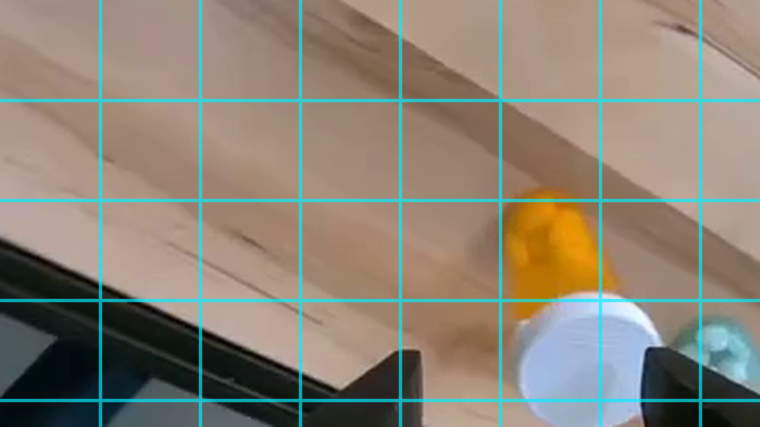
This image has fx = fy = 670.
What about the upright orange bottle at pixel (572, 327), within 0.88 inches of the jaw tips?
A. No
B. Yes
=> B
